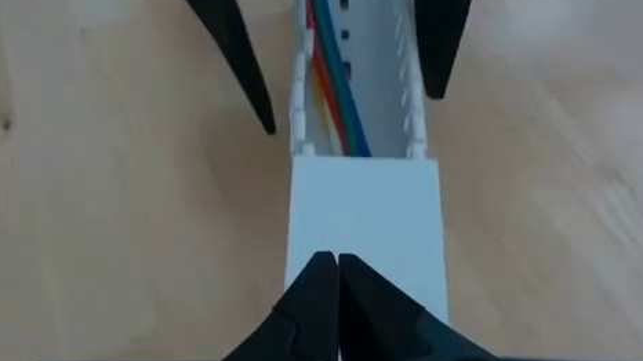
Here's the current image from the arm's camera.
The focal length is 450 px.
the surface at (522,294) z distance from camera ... 7 inches.
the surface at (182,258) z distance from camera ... 7 inches.
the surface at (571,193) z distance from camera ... 8 inches.
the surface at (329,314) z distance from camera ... 3 inches.
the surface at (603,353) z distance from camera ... 7 inches.
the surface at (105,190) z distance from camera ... 8 inches.
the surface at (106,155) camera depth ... 8 inches.
